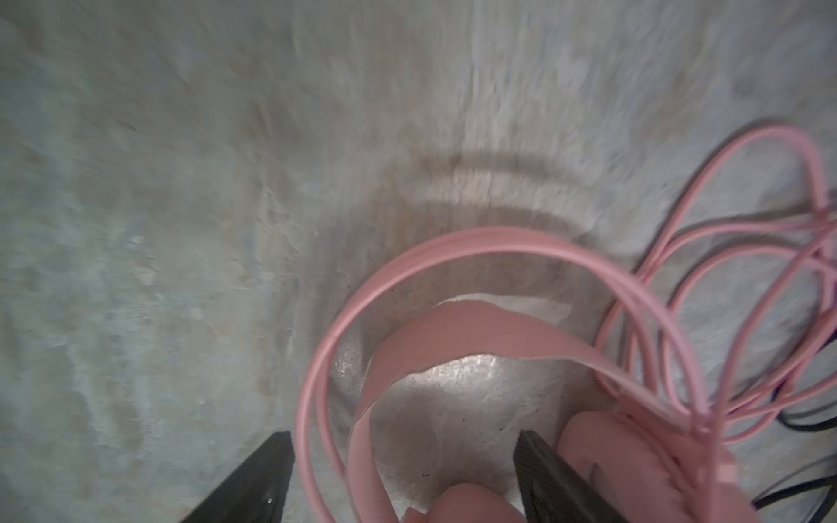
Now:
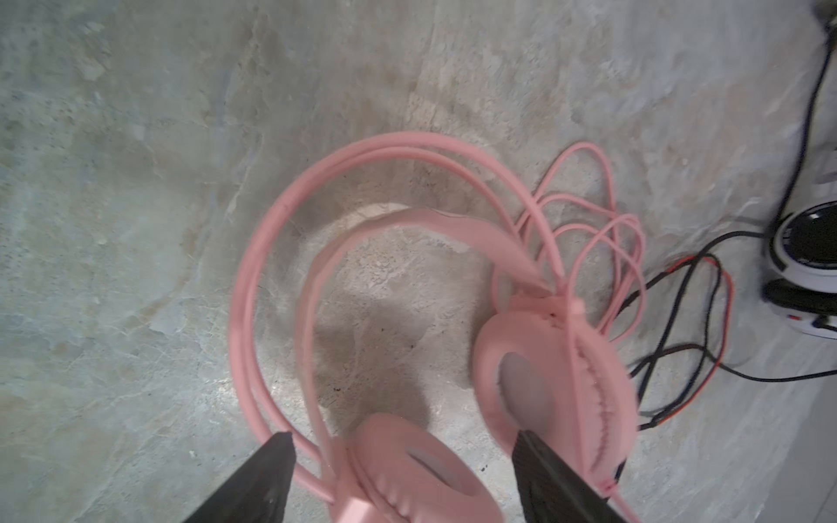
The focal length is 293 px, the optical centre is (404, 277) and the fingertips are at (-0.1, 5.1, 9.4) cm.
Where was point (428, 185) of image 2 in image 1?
[496, 267]
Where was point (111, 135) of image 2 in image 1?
[179, 322]
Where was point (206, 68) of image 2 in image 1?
[231, 236]
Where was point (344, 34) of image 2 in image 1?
[357, 136]
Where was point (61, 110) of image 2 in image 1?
[139, 316]
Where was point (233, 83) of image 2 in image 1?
[258, 240]
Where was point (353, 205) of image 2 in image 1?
[408, 315]
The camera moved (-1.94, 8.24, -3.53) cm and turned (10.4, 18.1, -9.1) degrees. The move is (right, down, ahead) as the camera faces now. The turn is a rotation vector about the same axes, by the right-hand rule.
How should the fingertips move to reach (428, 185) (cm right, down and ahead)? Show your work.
Match in image 1: (496, 267)
Lens distortion: small
Without the rotation = (496, 267) rotated by (-10.4, -18.1, 9.1) degrees = (397, 327)
Disparity in y = 327 - 185 = 142 px
Pixels from centre = 327 - 277 = 50 px
Depth = (focal length * move down - pixels from centre * move ahead) / disparity = (293 * 8.24 - 50 * (-3.53)) / 142 = (2414.32 - (-176.5)) / 142 = 2590.82 / 142 = 18.2 cm
Right of the camera ≈ 1.5 cm
Down from the camera ≈ -5.4 cm
Offset = (right, down, depth) - fingertips = (1.5, -5.4, 18.2) - (-0.1, 5.1, 9.4) = (1.6, -10.5, 8.8) cm
Between the fingers? no
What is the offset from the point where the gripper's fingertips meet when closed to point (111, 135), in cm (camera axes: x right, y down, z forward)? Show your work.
Match in image 1: (179, 322)
Lens distortion: small
Without the rotation = (179, 322) rotated by (-10.4, -18.1, 9.1) degrees = (-55, 346)
Disparity in y = 346 - 135 = 211 px
Pixels from centre = 346 - 277 = 69 px
Depth = (focal length * move down - pixels from centre * move ahead) / disparity = (293 * 8.24 - 69 * (-3.53)) / 211 = (2414.32 - (-243.57)) / 211 = 2657.89 / 211 = 12.6 cm
Right of the camera ≈ -12.6 cm
Down from the camera ≈ -5.8 cm
Offset = (right, down, depth) - fingertips = (-12.6, -5.8, 12.6) - (-0.1, 5.1, 9.4) = (-12.5, -10.9, 3.2) cm
Between the fingers? no
